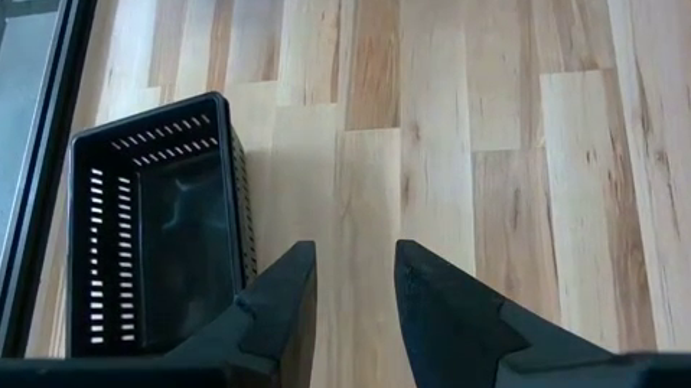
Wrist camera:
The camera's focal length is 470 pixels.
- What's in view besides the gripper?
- black plastic basket, wood-plank surface, black rail
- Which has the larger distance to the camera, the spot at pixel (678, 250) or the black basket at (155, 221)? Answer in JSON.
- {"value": "black basket at (155, 221)"}
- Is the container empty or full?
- The container is empty.
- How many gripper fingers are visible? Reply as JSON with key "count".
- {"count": 2}
